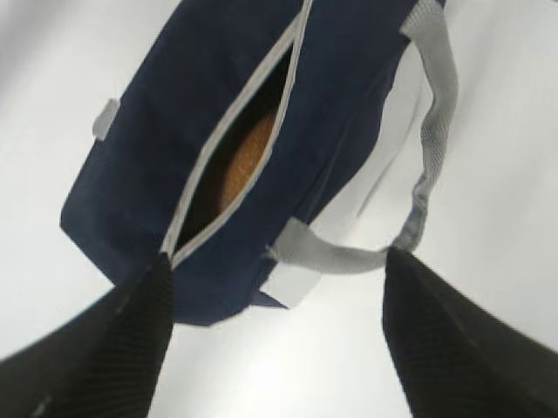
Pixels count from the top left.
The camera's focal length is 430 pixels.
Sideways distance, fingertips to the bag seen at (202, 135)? Something like 1.3 inches left.
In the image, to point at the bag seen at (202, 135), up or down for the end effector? Move up in the image.
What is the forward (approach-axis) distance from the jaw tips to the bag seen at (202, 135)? 3.7 inches in the pointing direction.
